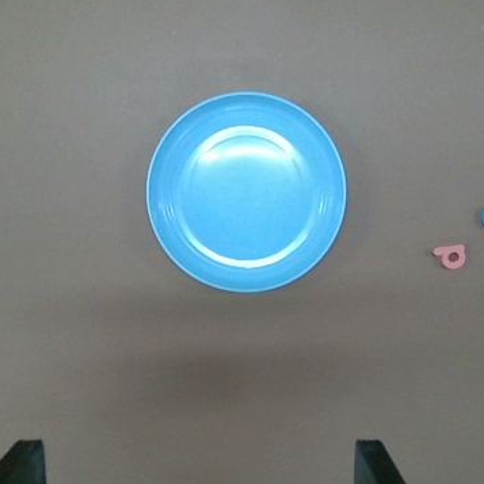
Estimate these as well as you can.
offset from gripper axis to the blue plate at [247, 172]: Right: 23 mm and up: 110 mm.
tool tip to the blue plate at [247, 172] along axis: 383 mm.
